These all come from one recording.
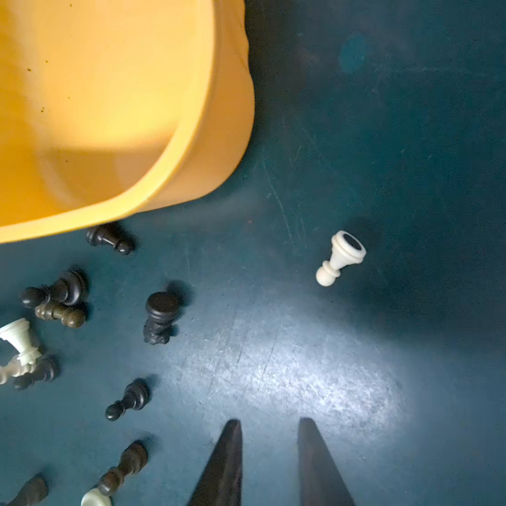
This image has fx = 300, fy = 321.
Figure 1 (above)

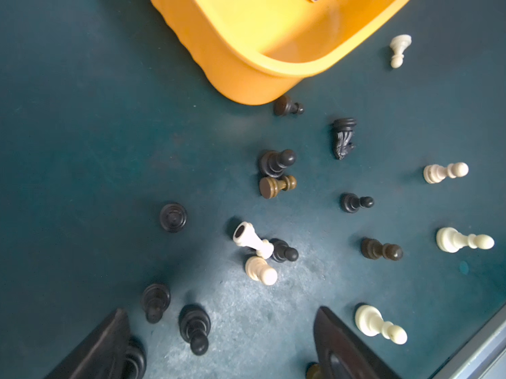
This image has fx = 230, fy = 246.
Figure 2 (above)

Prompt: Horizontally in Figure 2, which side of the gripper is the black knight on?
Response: right

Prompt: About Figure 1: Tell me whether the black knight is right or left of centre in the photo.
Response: left

